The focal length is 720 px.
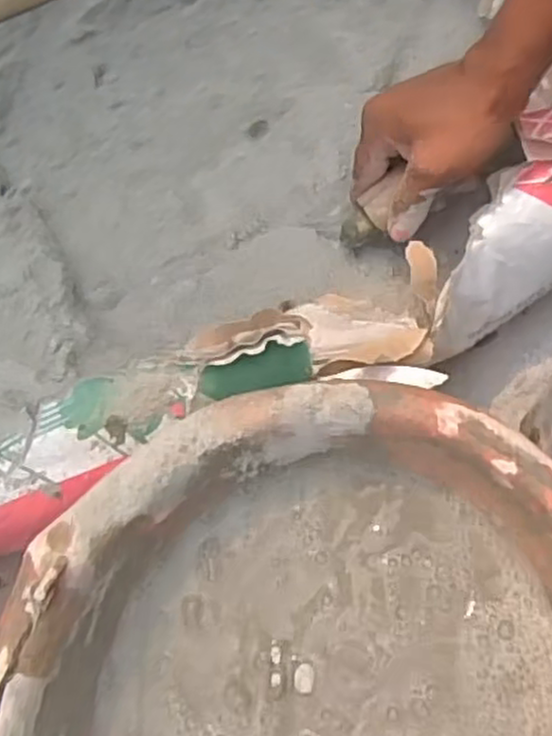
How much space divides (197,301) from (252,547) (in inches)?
6.58

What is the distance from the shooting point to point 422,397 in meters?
0.336

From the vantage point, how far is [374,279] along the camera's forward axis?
1.567 feet

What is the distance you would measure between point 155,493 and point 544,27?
30.2 centimetres

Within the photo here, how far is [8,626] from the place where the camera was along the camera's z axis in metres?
0.330

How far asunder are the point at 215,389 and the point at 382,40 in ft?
1.018

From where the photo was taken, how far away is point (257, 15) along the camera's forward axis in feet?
1.806

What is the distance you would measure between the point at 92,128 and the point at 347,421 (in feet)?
1.191

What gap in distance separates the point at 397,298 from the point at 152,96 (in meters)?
0.266

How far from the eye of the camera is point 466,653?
36.5 cm

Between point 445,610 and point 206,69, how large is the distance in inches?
16.90

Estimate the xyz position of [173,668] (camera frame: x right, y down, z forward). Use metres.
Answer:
(-0.049, 0.143, 0.381)

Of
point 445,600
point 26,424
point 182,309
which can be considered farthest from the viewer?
point 182,309

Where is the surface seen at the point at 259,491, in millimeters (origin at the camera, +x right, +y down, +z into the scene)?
(-8, 61, 390)

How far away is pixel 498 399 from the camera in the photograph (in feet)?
1.729

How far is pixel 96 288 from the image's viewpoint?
512mm

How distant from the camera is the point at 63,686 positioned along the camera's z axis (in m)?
0.347

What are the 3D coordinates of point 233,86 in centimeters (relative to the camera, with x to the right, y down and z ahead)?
(-3.5, -23.1, 56.4)

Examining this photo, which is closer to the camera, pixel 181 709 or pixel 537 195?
pixel 181 709

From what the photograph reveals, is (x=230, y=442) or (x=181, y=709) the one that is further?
(x=181, y=709)

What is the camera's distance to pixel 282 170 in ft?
1.777

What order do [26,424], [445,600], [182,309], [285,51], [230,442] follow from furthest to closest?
[285,51], [182,309], [26,424], [445,600], [230,442]

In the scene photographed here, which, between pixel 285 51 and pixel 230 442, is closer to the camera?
pixel 230 442
